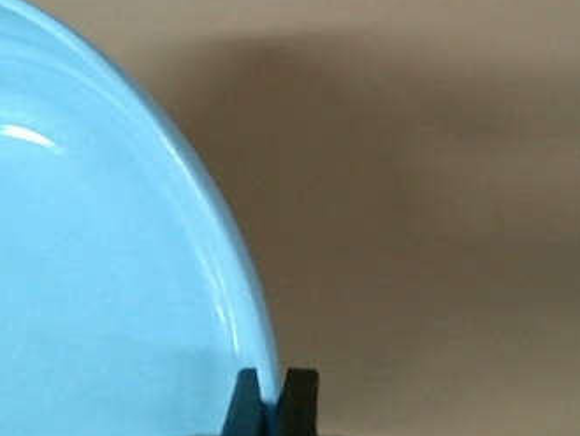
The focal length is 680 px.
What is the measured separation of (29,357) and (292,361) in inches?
7.69

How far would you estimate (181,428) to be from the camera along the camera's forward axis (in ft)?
0.569

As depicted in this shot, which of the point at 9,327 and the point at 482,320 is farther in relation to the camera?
the point at 482,320

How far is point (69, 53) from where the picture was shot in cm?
14.4

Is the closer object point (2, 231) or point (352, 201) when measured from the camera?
point (2, 231)

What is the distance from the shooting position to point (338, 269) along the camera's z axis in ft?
1.110

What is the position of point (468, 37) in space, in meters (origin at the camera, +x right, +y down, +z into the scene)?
(0.078, -0.079, 0.289)

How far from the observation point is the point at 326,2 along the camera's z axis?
0.296m

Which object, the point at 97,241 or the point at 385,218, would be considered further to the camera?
the point at 385,218

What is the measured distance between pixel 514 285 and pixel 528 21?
0.404ft

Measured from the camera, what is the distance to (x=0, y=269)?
0.177 metres

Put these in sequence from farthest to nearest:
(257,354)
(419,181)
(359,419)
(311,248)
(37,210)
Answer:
(359,419), (311,248), (419,181), (37,210), (257,354)

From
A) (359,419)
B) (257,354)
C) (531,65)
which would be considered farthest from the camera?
(359,419)

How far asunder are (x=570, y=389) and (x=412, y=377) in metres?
0.077

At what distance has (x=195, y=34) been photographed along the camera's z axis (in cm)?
31.3

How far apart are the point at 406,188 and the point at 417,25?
7.5 centimetres

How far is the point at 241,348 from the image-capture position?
0.518ft

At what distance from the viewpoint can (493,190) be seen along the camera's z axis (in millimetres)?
309

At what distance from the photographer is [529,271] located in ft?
1.043

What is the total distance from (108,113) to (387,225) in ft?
0.644

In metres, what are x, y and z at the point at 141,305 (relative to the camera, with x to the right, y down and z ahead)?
(-0.035, 0.020, 0.165)

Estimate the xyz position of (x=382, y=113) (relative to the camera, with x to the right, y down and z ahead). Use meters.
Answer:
(0.043, -0.048, 0.308)

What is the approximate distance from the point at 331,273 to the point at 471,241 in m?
0.070
